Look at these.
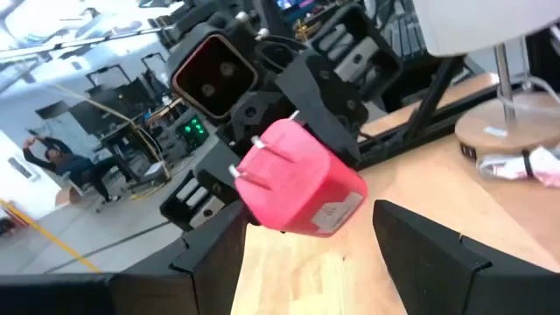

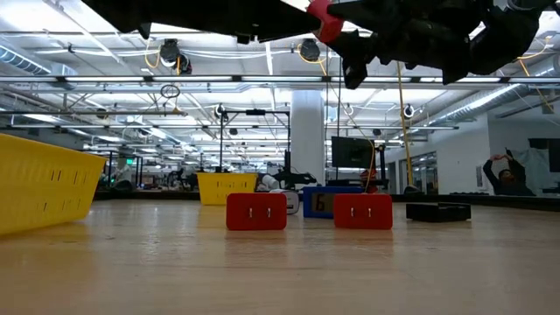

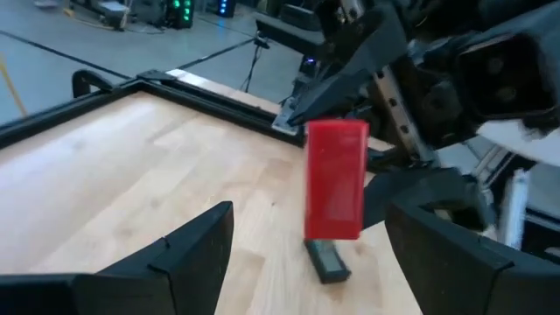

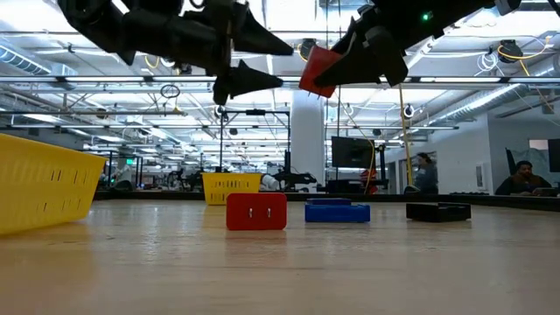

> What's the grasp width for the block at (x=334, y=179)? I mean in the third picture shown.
2.7 centimeters
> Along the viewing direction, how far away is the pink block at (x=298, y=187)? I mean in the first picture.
9.5 centimeters
